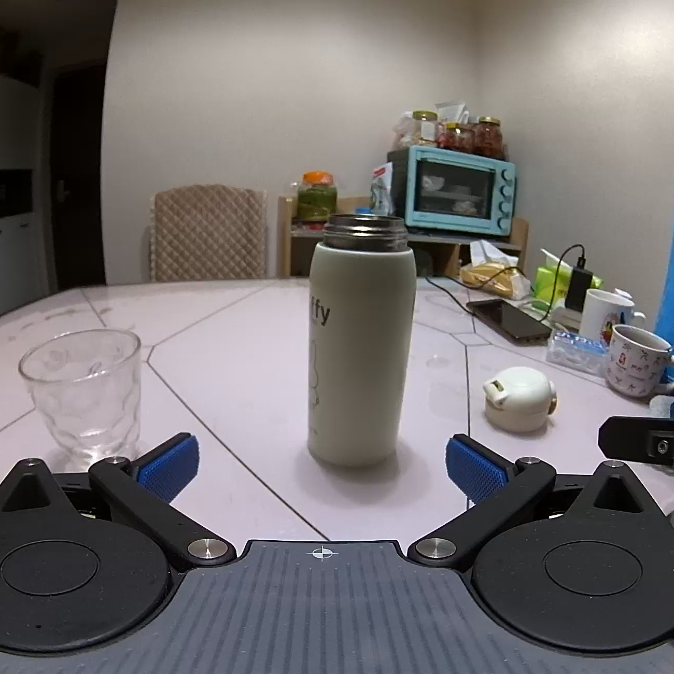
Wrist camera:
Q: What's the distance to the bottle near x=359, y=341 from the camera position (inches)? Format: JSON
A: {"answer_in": 9.0}
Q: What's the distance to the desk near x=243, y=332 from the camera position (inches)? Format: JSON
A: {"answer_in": 19.9}
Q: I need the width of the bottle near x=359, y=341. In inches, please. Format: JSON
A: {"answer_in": 2.5}
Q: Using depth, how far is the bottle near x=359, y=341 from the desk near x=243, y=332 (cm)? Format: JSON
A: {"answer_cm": 30.5}
